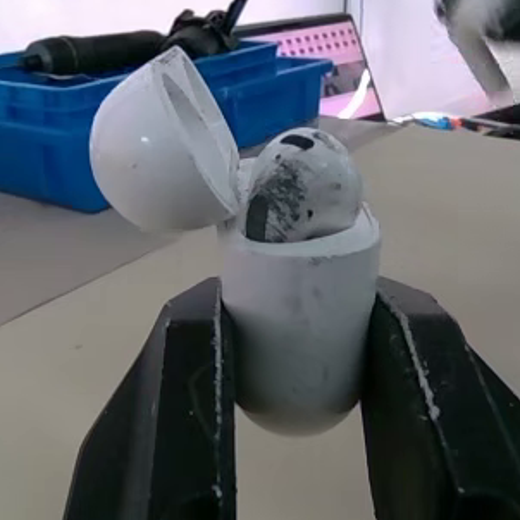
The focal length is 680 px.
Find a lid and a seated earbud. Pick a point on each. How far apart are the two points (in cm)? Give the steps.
Lid: pixel (164, 140), depth ≈ 7.3 cm
Seated earbud: pixel (298, 183), depth ≈ 7.8 cm
Offset across the image ≈ 1.5 cm
Depth offset = 7.8 − 7.3 = 0.5 cm
Distance = √(offset across the image² + depth offset²) = √(1.5² + 0.5²) = 1.6 cm
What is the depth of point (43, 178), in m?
0.458
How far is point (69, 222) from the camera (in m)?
0.444
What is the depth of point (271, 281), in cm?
7.6
